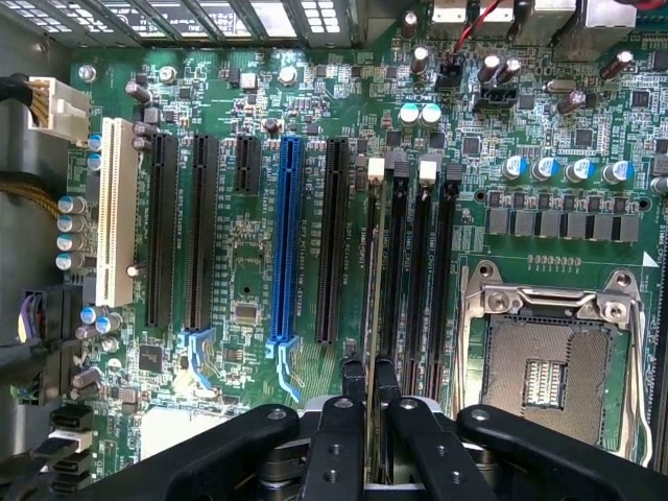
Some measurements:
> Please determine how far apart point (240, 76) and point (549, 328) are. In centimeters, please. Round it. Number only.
18
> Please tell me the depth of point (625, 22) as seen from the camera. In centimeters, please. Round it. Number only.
14
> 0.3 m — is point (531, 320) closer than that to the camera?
Yes
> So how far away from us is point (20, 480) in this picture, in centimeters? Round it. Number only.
18
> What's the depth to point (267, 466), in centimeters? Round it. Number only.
10
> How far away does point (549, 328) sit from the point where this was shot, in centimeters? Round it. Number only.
17
